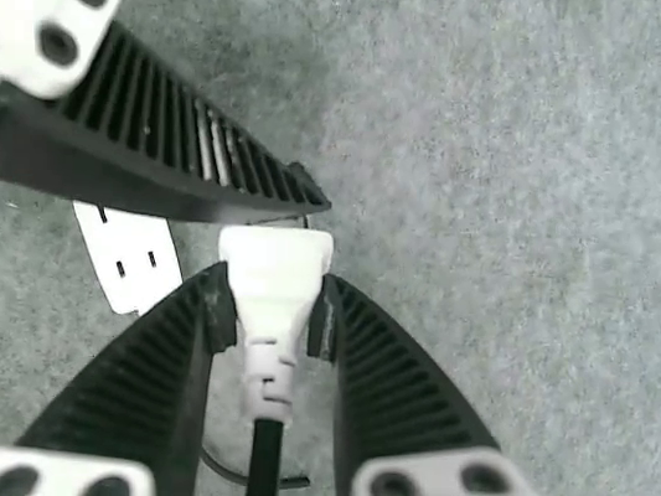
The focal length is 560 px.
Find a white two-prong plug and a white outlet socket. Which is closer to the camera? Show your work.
White two-prong plug: at (270, 279), depth: about 11.4 cm
White outlet socket: at (125, 254), depth: about 20.7 cm
Compare the depths: 11.4 < 20.7
Answer: white two-prong plug
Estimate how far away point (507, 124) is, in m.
0.28
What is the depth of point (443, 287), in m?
0.28
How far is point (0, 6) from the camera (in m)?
0.06
